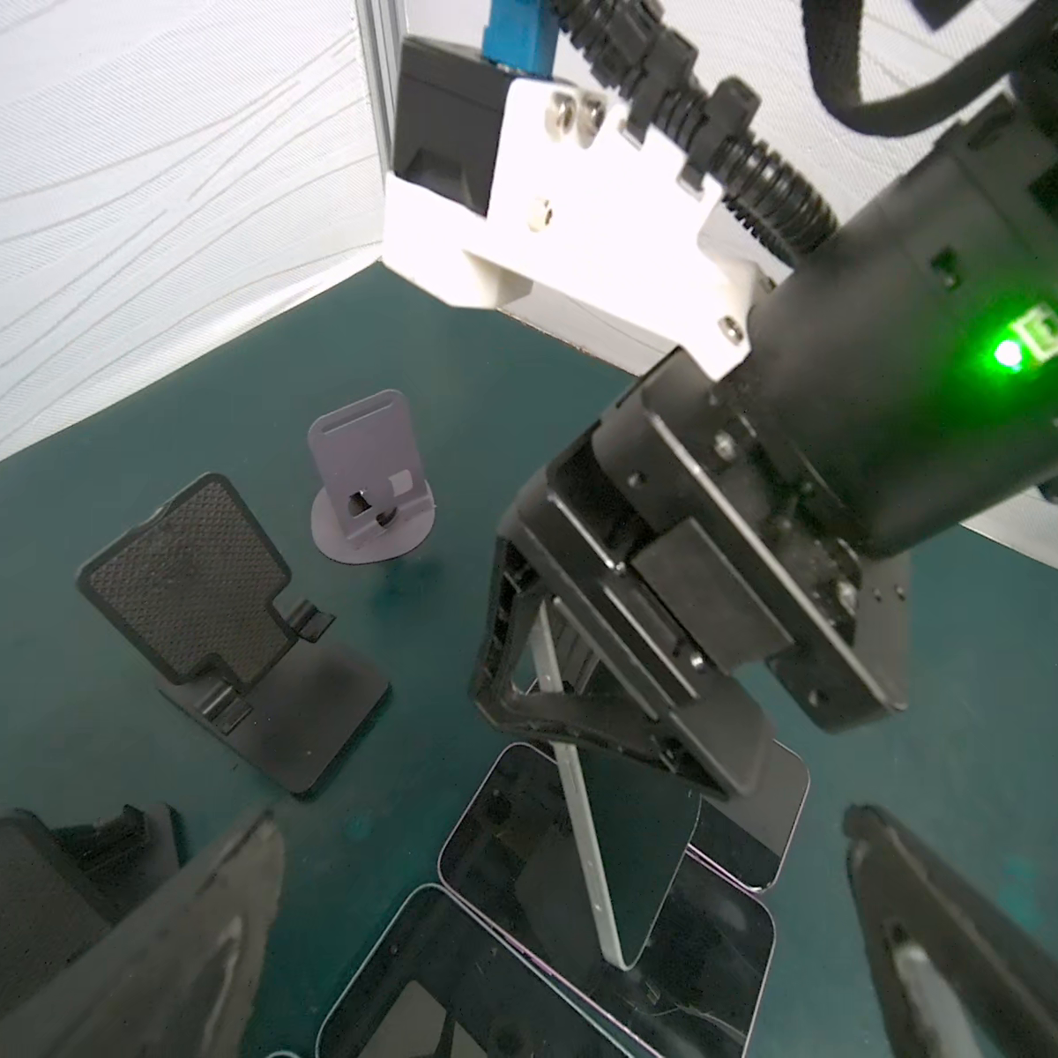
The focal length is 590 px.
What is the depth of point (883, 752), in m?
0.32
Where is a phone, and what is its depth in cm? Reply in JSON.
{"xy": [445, 994], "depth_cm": 24.6}
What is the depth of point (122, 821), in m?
0.26
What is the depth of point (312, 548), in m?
0.39
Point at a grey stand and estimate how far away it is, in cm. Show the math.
Pixel: (375, 509)
Edges: (316, 494), (421, 465)
Apparent size = √((421 - 316)² + (494 - 465)²) = 109 px
True size ≈ 6.3 cm
Distance from the camera = focal length × true size / apparent size = 590 × 6.3 / 109 = 34.1 cm
